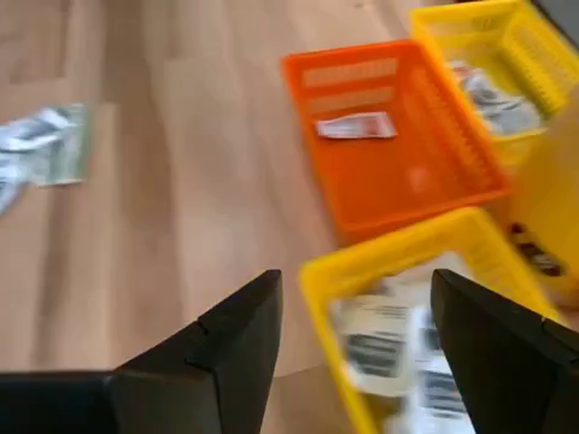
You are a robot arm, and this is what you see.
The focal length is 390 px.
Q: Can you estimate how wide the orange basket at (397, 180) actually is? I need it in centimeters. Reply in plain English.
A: The physical width of the orange basket at (397, 180) comes out to 11.4 centimeters.
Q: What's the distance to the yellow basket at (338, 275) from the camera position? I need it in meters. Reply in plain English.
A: From the lens, the yellow basket at (338, 275) is about 0.217 meters away.
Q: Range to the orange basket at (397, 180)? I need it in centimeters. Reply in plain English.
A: The distance from the camera to the orange basket at (397, 180) is 30.6 centimeters.
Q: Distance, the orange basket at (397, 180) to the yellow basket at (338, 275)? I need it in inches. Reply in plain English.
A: The yellow basket at (338, 275) lies at a distance from the orange basket at (397, 180) of about 4.7 inches.
